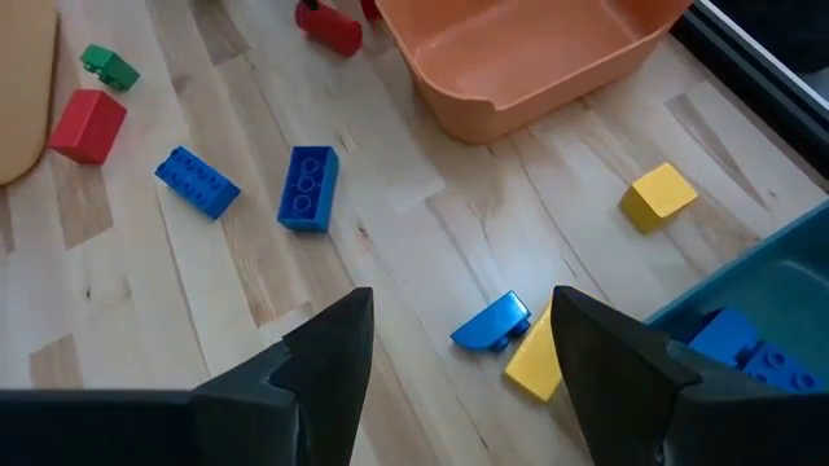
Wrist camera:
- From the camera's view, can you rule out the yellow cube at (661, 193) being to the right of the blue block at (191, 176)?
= no
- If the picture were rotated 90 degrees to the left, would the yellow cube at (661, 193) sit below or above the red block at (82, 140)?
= above
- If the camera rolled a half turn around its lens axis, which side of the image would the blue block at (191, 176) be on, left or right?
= right
